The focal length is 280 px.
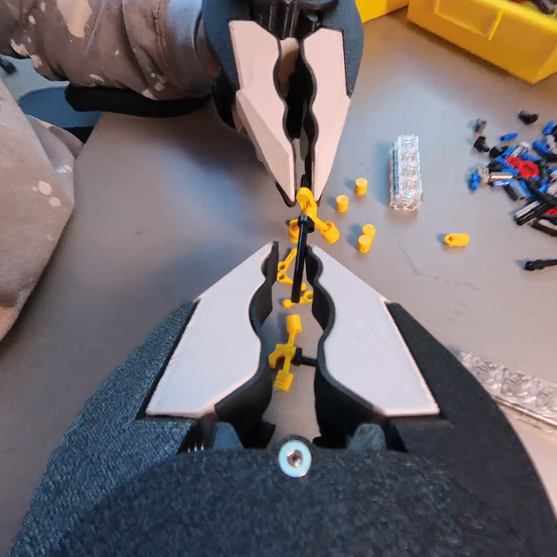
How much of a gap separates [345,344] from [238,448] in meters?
0.038

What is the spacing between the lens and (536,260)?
0.603 ft

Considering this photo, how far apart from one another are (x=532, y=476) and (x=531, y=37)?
1.227ft

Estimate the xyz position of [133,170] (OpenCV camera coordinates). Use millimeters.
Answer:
(-135, -103, 277)

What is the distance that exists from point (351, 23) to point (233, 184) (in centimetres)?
14.0

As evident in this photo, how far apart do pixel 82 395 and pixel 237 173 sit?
0.203 meters

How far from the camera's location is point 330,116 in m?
0.157

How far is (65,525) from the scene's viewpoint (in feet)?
0.162

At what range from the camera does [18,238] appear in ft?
0.683

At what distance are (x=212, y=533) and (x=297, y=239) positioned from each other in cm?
18.8

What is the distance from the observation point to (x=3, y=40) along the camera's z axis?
30.2cm

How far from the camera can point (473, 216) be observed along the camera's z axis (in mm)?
212

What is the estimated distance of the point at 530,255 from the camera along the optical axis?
192 mm

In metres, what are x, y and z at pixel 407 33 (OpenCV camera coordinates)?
(0.164, -0.307, 0.343)

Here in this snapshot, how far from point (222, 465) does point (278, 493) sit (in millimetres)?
11

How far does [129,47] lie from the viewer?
27.9cm

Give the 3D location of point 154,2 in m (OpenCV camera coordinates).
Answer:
(-0.103, -0.235, 0.246)

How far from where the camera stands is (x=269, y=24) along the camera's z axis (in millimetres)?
166
